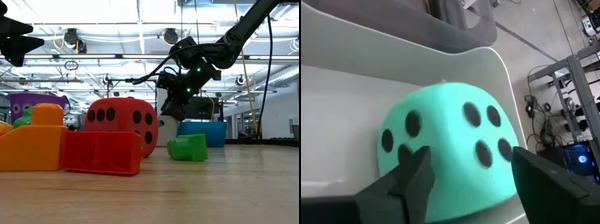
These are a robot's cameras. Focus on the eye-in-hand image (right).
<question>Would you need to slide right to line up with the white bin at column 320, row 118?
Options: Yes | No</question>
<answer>No</answer>
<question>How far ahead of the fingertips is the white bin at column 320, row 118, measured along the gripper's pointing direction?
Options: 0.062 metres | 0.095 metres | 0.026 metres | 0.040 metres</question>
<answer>0.040 metres</answer>
